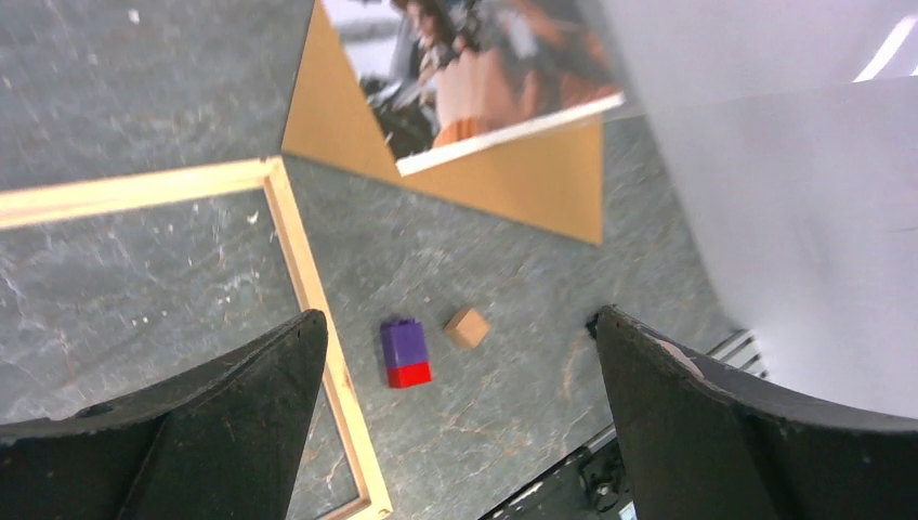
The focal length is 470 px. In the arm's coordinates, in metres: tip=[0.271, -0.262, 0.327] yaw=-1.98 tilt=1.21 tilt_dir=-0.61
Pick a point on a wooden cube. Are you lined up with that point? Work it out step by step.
Wooden cube: at (467, 327)
Spot straight below the gripper: (296, 369)
Offset right in the image ≈ 0.156 m
Offset up in the image ≈ 0.043 m
Image right, in the arm's axes = (cos(yaw), sin(yaw)) = (cos(-1.98), sin(-1.98)) = (-0.398, -0.917)
Image up, in the arm's axes = (-sin(yaw), cos(yaw)) = (0.917, -0.398)
Move = offset right × image right + offset up × image up = 0.156 × (-0.398, -0.917) + 0.043 × (0.917, -0.398) = (-0.023, -0.160) m
Target = tip + move = (0.271, -0.262) + (-0.023, -0.160) = (0.248, -0.422) m
Length of the move = √((-0.023)² + (-0.160)²) = 0.162 m
Lined up (within 0.02 m)? 0.162 ≥ 0.02, so no
